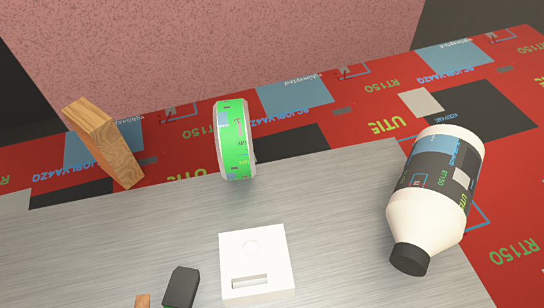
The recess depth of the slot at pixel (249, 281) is 0.01 m.
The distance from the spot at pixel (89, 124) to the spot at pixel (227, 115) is 0.12 m.
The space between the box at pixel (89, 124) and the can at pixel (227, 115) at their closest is 0.09 m.
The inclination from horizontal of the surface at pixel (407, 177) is 57°.
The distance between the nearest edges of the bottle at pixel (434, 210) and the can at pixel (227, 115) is 0.13 m.
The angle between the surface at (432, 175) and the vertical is 74°.
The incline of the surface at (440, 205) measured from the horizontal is 7°.
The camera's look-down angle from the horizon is 52°.
